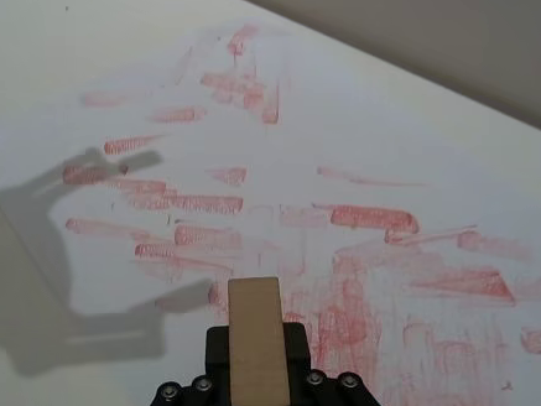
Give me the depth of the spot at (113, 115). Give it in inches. Around 11.0 in
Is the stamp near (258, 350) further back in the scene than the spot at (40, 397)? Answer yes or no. No
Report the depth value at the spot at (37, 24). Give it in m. Around 0.330 m
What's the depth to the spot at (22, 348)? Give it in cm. Around 19.5 cm
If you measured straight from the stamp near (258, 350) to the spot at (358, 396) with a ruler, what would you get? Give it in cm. Around 3.3 cm
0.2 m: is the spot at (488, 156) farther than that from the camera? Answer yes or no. Yes
